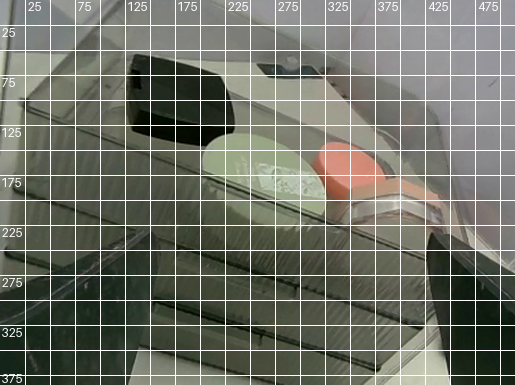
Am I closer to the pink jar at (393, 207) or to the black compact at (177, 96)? the pink jar
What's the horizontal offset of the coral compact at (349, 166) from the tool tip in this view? 3.4 cm right
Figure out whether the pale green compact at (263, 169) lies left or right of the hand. left
